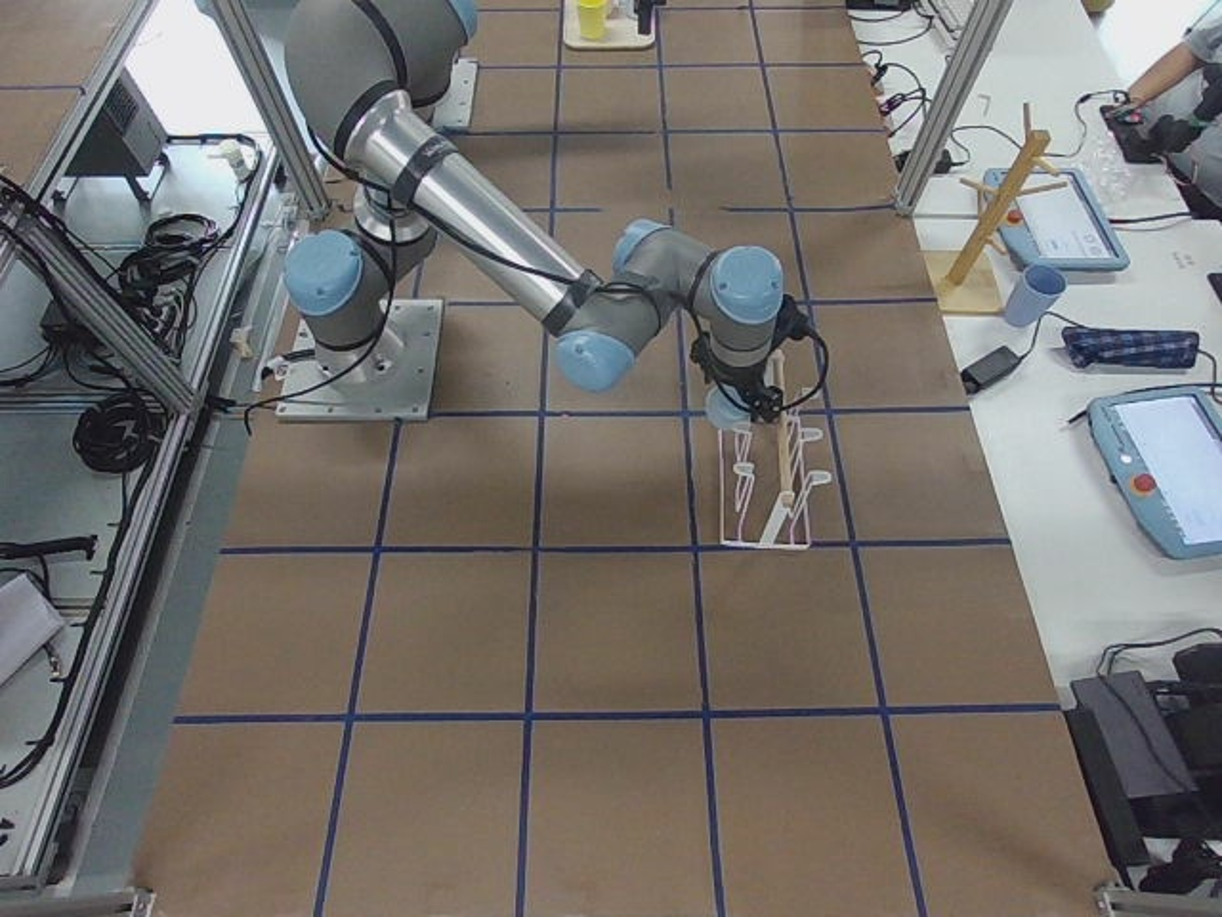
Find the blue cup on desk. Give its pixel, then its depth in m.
(1039, 287), 1.301 m
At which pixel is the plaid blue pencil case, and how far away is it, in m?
(1108, 346), 1.292 m
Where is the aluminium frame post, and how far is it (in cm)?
(976, 41), 110.4 cm
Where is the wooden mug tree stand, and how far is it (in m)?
(972, 277), 1.401 m
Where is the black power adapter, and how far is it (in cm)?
(988, 369), 128.5 cm
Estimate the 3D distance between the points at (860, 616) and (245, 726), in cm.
85.6
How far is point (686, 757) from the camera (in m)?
0.92
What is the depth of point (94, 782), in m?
1.64
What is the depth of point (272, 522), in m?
1.08
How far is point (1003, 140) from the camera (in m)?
1.63
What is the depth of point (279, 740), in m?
0.93
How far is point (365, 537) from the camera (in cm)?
107.2
